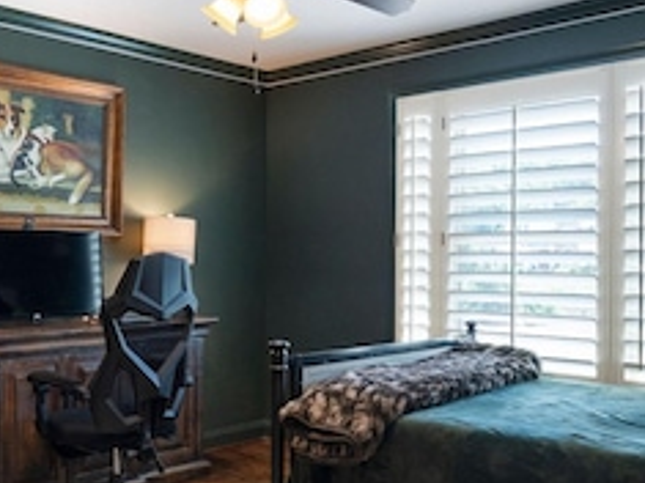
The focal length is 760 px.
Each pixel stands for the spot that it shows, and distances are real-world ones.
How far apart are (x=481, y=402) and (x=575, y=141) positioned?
5.44 ft

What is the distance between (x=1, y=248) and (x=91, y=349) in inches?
27.7

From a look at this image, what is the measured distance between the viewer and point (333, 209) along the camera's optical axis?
5.07m

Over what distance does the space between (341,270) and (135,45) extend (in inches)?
75.2

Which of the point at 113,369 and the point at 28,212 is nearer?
the point at 113,369

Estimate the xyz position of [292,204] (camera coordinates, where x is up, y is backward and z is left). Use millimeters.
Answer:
(252, -5327, 213)

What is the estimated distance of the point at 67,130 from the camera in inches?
170

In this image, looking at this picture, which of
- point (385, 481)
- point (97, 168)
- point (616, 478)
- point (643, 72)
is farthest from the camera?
point (97, 168)

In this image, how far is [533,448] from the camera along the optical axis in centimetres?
235

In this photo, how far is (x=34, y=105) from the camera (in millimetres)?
4173

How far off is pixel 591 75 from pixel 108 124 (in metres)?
2.70

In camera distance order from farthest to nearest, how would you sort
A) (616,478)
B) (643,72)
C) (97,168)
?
(97,168)
(643,72)
(616,478)

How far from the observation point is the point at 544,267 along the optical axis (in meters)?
4.03

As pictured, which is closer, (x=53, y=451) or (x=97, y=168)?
(x=53, y=451)

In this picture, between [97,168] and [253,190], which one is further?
[253,190]

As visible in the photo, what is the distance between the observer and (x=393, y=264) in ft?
15.5

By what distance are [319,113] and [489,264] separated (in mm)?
1653

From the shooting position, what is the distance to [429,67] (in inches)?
182

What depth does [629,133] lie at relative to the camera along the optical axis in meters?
3.79

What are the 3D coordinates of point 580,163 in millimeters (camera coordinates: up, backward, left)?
(393, -3912, -1309)

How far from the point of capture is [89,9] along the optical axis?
4.11 m

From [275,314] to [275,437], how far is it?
241 centimetres

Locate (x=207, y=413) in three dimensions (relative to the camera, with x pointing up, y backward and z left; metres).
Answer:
(-1.13, -4.98, 0.76)
